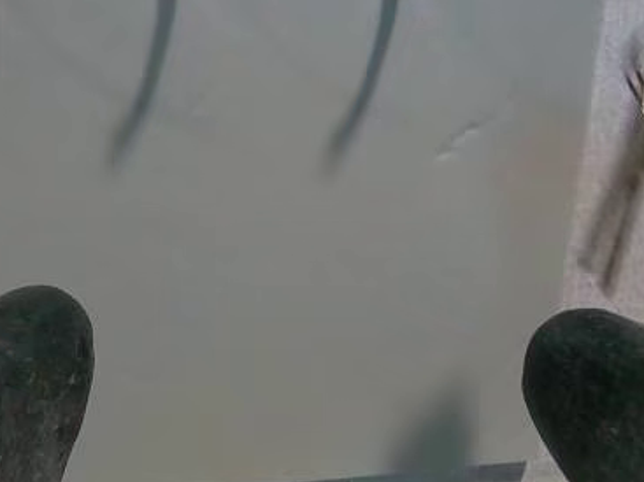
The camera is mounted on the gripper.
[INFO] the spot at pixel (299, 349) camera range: 226 mm.
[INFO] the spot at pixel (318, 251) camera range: 218 mm.
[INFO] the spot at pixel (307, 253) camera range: 217 mm.
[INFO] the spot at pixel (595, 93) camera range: 228 mm.
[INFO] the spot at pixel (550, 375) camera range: 98 mm.
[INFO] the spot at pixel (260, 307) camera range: 219 mm.
